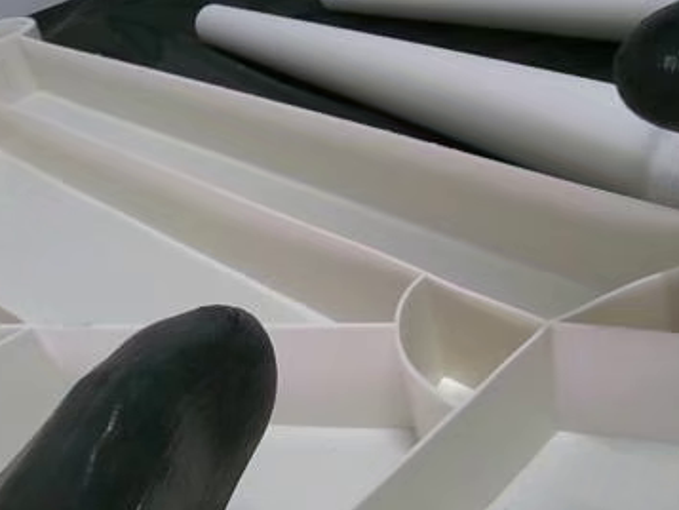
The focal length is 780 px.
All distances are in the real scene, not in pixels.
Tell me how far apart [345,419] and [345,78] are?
20.4 centimetres

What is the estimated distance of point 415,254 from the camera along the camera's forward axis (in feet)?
0.767

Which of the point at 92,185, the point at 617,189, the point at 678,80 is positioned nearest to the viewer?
the point at 678,80

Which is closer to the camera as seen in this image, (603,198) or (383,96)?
(603,198)

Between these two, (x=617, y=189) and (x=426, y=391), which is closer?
(x=426, y=391)

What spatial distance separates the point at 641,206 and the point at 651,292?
0.036m

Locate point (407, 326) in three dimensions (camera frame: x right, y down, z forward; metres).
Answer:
(0.016, 0.017, 0.177)

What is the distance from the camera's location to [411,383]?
0.165 metres

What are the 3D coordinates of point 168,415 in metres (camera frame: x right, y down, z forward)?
(-0.016, 0.015, 0.074)

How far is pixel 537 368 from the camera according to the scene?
158 mm

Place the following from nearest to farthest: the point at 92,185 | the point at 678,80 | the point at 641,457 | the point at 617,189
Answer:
the point at 678,80 < the point at 641,457 < the point at 617,189 < the point at 92,185

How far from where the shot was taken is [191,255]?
0.841 ft

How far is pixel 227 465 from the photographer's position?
8.6cm

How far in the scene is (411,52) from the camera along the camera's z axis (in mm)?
316

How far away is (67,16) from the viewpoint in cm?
58.5

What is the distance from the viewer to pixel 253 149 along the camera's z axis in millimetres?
301

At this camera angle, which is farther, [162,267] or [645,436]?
[162,267]

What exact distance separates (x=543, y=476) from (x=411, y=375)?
3.5 centimetres

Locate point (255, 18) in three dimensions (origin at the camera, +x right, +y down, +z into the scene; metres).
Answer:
(-0.042, -0.120, 0.411)

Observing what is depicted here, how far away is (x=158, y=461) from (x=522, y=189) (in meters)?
0.161

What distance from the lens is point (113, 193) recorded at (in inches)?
11.47

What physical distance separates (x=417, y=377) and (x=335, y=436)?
27mm

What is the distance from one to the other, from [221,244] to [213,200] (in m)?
0.014
